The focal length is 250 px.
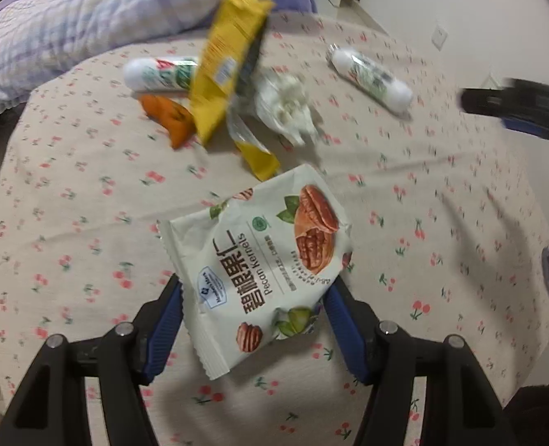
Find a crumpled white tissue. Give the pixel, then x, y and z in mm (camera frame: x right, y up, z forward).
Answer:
(286, 100), at (10, 86, 164)

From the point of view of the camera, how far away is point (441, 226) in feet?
0.633

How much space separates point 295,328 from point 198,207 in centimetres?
10.7

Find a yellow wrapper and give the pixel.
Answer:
(223, 67)

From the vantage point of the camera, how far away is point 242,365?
5.14 inches

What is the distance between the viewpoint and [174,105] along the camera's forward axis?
7.52 inches

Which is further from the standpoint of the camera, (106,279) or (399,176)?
(399,176)

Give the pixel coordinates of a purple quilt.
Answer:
[80, 26]

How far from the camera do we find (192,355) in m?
0.129

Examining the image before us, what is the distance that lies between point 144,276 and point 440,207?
0.252 m

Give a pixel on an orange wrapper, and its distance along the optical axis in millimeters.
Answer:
(168,119), 185 millimeters

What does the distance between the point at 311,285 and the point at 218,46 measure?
17.7cm

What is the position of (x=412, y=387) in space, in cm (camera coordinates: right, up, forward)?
(3.8, -4.4, 5.0)

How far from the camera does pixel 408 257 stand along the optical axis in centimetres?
17.3

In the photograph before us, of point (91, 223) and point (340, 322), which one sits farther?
point (91, 223)

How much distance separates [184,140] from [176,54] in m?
0.167

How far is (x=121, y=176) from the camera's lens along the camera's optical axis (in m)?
0.173

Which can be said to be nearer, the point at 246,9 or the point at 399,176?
the point at 246,9

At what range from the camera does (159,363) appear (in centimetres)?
7.0

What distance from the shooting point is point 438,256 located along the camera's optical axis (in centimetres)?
17.8

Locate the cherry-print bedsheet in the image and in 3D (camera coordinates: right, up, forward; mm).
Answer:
(429,211), at (140, 9, 197)

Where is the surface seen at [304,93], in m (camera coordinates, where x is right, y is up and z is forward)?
(0.026, 0.105, 0.187)
